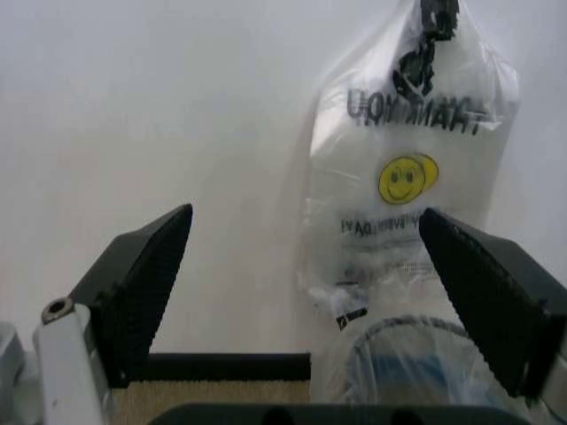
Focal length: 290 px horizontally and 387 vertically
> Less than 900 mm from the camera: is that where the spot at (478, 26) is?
Yep.
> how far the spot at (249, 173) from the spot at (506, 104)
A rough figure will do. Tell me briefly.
That's roughly 410 mm.
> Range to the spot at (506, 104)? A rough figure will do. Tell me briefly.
Somewhere near 442 mm.
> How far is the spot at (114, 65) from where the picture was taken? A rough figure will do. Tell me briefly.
405 mm, roughly.
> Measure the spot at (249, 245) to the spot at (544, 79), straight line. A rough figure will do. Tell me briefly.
It's about 540 mm.
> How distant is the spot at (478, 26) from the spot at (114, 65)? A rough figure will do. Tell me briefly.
Around 546 mm, point to point.
